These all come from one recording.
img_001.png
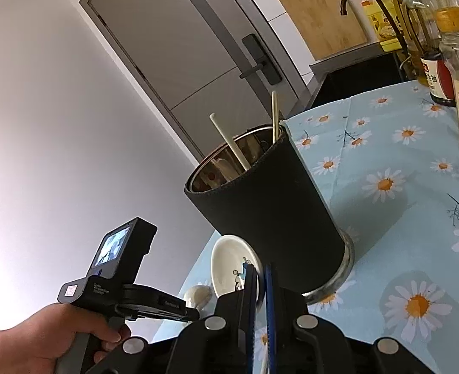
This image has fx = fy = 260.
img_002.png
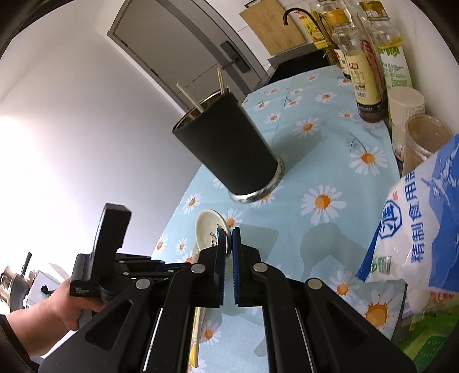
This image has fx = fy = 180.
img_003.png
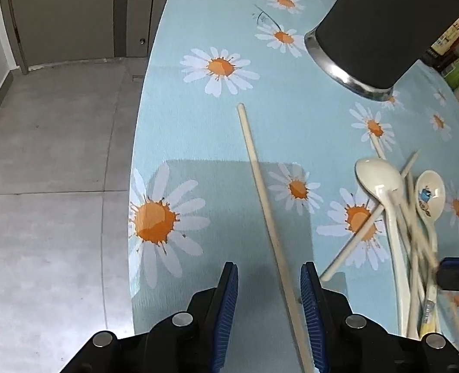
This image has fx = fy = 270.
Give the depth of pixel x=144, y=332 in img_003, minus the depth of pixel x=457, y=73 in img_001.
-5.7 centimetres

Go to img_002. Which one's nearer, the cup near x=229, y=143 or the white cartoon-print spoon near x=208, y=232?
the white cartoon-print spoon

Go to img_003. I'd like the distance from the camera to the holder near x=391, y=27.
17.0 centimetres

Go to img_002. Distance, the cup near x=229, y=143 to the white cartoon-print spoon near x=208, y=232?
13.1 centimetres

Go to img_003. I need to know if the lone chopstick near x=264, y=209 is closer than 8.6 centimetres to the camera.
no

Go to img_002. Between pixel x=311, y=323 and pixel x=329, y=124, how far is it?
33.5 centimetres

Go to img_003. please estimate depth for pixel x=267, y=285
13.6 centimetres

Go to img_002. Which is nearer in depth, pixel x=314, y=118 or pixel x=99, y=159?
pixel x=314, y=118

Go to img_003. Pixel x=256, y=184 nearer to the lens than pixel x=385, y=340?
no

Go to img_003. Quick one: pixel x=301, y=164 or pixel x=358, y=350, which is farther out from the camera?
pixel x=301, y=164

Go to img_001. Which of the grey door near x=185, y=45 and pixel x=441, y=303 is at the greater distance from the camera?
the grey door near x=185, y=45

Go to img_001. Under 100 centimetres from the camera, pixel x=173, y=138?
no

